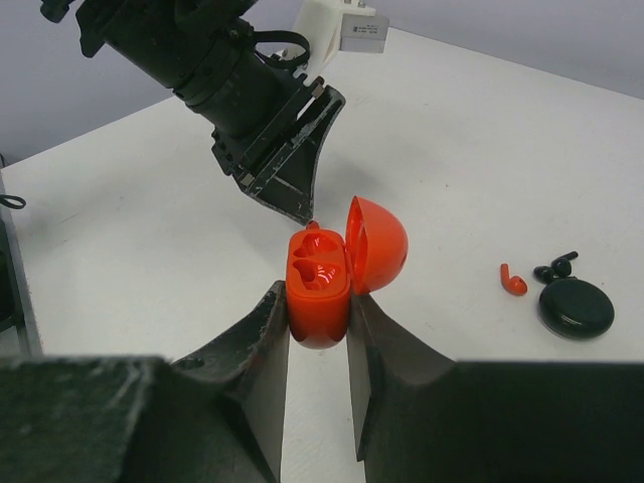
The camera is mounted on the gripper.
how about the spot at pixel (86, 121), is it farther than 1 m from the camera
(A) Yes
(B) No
B
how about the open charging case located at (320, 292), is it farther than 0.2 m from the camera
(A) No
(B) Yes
A
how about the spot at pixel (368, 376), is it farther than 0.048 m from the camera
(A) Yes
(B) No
A
